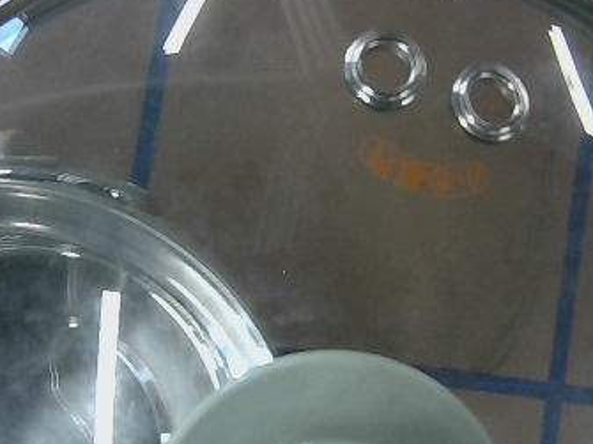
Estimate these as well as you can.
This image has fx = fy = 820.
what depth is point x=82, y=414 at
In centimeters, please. Roughly 22.2 cm.
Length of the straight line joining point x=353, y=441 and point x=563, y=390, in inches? That's roughly 13.3 in.
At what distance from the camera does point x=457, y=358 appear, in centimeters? About 44.8 cm.
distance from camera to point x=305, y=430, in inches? It's 6.2 in away.
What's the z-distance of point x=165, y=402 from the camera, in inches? It's roughly 9.1 in from the lens.
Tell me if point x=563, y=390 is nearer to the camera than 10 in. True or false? False.
